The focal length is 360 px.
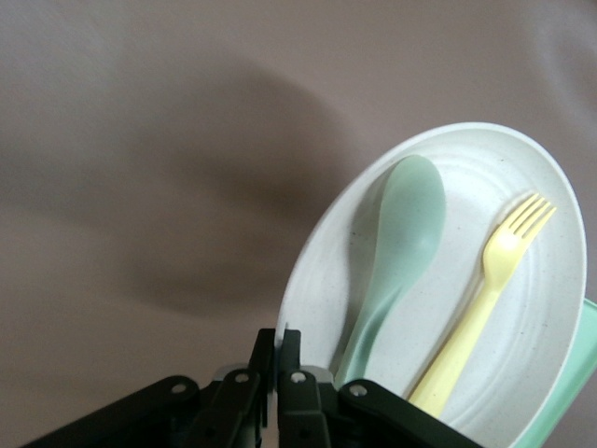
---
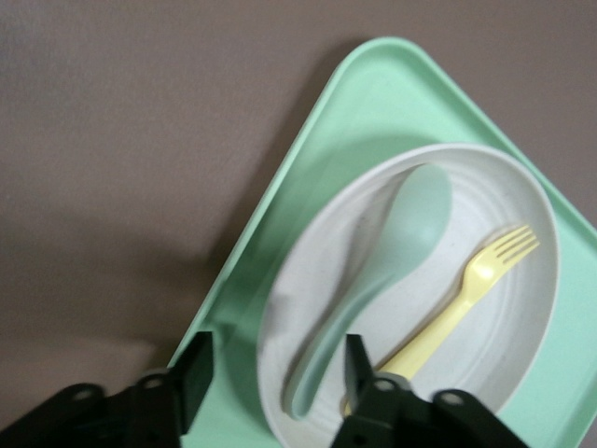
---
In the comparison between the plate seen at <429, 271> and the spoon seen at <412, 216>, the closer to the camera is the spoon.
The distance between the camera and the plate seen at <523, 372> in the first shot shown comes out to 228 millimeters.
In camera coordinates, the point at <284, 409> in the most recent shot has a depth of 178 millimeters.
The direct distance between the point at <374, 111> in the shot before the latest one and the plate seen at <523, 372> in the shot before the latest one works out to 219 millimeters.
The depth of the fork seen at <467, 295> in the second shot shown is 217 millimeters.
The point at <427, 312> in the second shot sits 213 millimeters from the camera.
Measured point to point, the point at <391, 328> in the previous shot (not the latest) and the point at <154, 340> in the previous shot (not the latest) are 203 millimeters apart.
